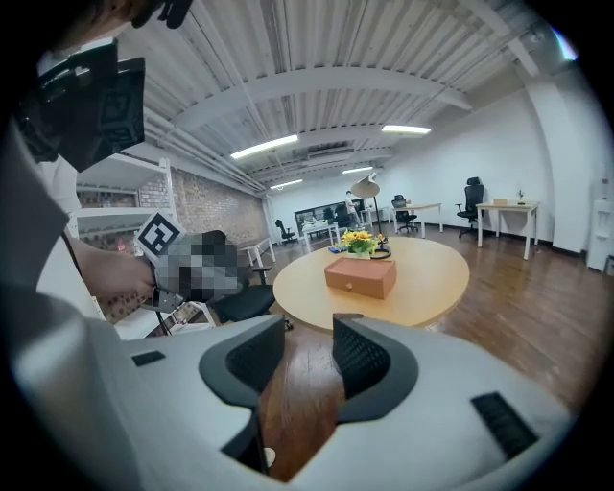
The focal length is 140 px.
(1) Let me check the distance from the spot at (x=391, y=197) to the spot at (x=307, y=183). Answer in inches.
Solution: 128.8 inches.
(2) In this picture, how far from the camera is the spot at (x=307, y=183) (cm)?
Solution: 528.2 centimetres.
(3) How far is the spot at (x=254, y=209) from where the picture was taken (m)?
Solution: 5.221 metres.
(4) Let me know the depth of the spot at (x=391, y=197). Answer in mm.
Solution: 4916 millimetres.
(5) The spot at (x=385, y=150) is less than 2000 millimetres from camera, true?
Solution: No.
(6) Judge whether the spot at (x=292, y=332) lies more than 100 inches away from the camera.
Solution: No.
